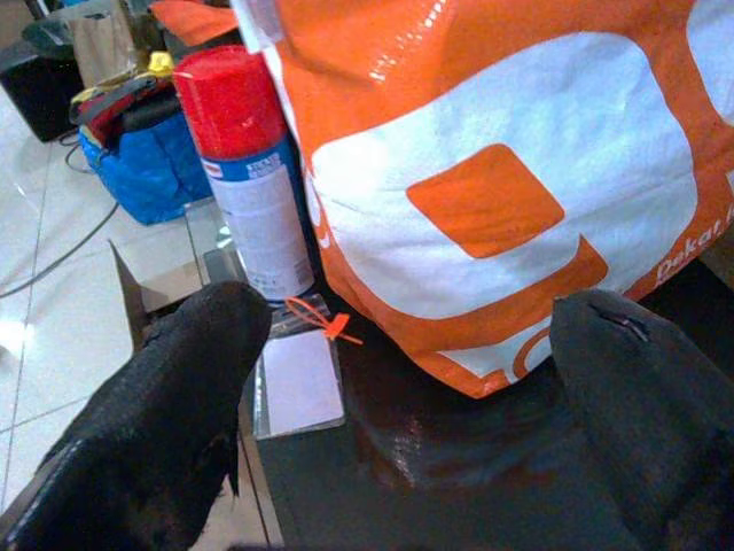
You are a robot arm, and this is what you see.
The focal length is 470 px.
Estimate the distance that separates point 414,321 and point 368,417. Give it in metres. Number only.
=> 0.087
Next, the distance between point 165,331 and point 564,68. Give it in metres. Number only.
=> 0.187
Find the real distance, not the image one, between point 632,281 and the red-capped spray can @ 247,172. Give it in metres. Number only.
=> 0.257
